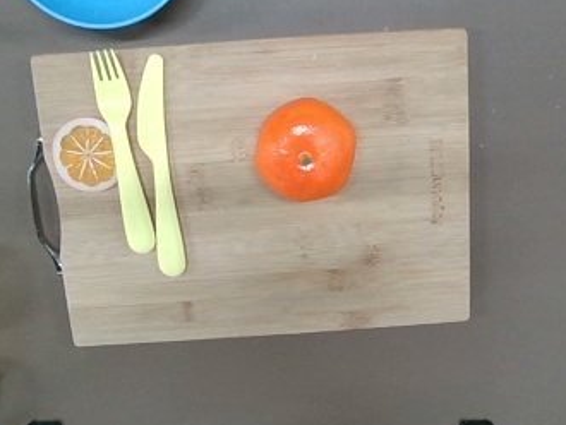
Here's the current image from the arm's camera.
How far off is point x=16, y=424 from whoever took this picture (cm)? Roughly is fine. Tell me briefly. The distance between the lens and point x=16, y=424 is 59 cm.
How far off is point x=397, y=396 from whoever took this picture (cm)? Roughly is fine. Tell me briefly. The distance between the lens and point x=397, y=396 is 58 cm.
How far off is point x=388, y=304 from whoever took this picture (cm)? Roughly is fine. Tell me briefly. The distance between the lens and point x=388, y=304 is 55 cm.
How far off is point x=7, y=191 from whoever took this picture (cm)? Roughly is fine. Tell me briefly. The distance between the lens and point x=7, y=191 is 54 cm.
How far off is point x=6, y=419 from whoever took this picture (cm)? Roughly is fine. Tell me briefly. The distance between the lens and point x=6, y=419 is 59 cm.
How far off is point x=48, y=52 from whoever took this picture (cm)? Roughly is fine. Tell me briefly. The distance between the lens and point x=48, y=52 is 51 cm.
